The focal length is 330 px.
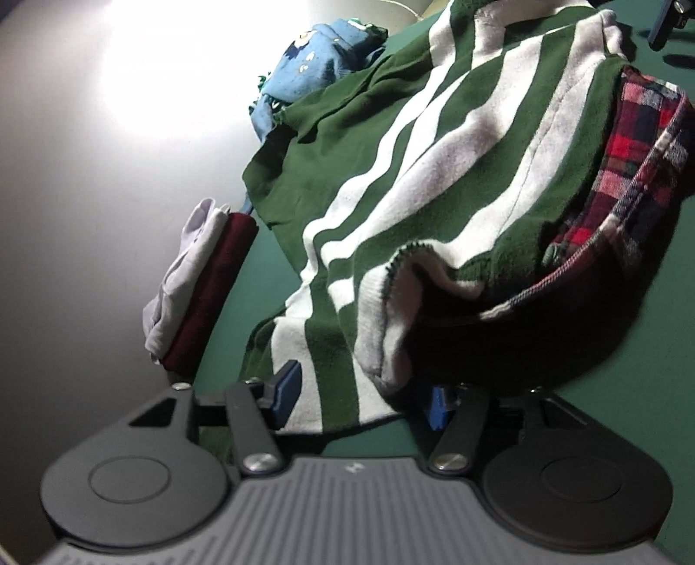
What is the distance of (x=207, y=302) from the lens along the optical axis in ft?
1.49

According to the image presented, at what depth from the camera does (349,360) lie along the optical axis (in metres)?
0.21

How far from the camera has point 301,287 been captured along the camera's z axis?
11.33 inches

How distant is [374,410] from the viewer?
177 millimetres

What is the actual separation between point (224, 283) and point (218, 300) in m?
0.03

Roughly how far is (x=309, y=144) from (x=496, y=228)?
39.4 centimetres

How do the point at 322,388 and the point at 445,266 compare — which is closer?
the point at 445,266

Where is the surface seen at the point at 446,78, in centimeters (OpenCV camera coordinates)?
(8.4, -20.2, 25.3)

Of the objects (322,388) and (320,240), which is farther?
(320,240)

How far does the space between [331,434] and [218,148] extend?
64.7 centimetres

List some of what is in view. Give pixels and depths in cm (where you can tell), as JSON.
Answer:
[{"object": "crumpled blue sweater", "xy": [313, 57], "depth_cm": 45.8}, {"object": "green table", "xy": [630, 413]}, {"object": "red plaid shirt", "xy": [630, 165]}]

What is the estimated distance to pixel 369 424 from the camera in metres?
0.18

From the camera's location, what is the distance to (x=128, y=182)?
514 millimetres

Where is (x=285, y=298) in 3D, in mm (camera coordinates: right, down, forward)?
(-72, 8, 317)

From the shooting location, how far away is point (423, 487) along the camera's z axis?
0.175ft

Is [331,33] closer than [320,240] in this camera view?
No

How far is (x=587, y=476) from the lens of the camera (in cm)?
4.6

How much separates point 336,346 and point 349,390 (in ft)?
0.11
